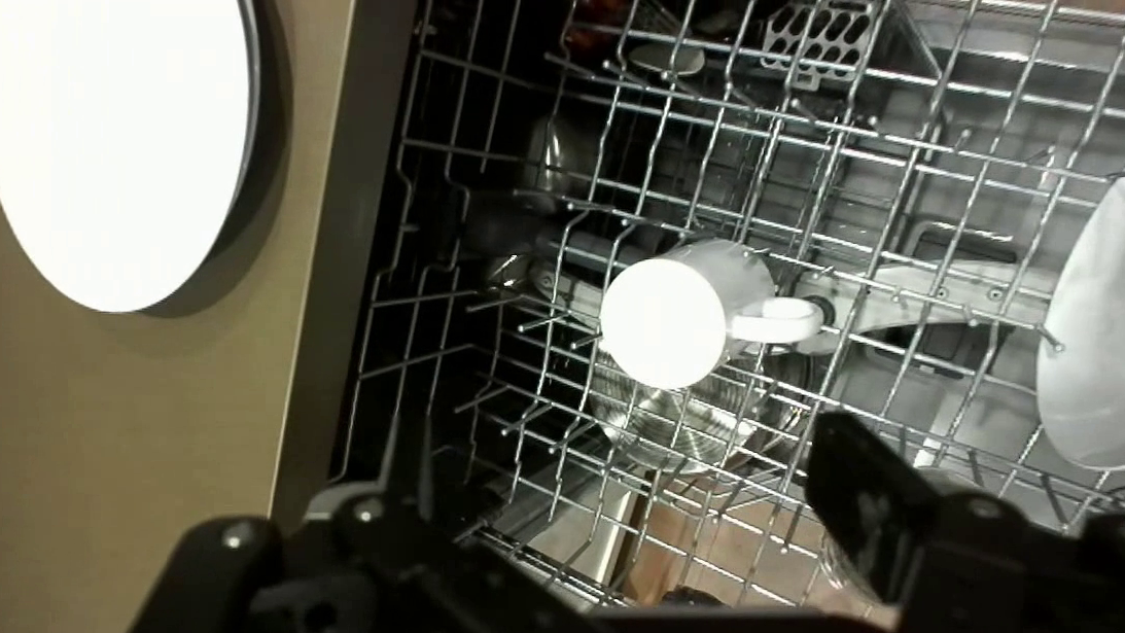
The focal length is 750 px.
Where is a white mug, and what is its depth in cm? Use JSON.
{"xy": [692, 305], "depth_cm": 44.4}
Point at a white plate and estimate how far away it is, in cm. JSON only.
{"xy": [111, 75], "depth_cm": 36.0}
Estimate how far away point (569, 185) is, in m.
0.62
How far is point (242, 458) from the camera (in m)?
0.38
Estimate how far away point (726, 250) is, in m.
0.49
